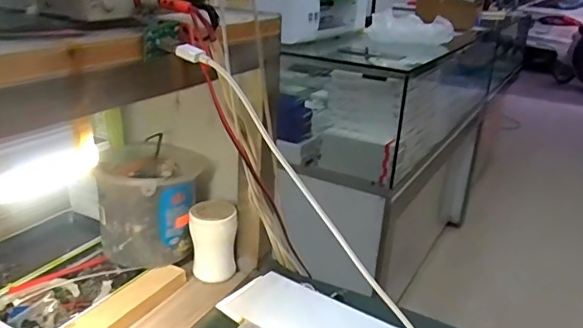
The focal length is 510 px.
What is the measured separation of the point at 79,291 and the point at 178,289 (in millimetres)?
104

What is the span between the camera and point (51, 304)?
20.45 inches

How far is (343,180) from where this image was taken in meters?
1.250

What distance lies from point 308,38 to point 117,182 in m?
0.860

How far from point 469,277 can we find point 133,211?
2.093 meters

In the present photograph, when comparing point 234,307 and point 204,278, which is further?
point 204,278

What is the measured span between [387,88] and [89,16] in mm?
864

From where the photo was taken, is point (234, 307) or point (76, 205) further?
point (76, 205)

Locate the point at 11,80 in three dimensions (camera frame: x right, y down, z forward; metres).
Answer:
(-0.162, -0.048, 0.294)

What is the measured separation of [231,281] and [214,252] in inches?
1.70

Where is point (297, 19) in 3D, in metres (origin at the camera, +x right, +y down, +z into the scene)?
(0.016, -0.364, 1.281)

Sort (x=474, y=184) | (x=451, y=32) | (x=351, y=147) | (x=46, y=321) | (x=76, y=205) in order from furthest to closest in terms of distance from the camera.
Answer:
(x=474, y=184) > (x=451, y=32) > (x=351, y=147) > (x=76, y=205) > (x=46, y=321)

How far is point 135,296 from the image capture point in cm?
53.8

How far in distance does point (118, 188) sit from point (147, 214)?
0.142ft

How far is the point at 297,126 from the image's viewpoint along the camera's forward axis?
128.5 cm

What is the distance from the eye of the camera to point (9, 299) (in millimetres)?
531

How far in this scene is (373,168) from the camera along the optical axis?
1186 millimetres

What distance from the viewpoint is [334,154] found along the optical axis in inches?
48.54

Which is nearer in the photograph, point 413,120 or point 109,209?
point 109,209

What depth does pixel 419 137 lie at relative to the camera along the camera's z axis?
129.9cm

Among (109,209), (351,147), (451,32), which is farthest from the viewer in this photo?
(451,32)

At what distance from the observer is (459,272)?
2.327 metres

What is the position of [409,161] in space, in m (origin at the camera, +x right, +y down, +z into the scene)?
(0.289, -0.007, 1.246)
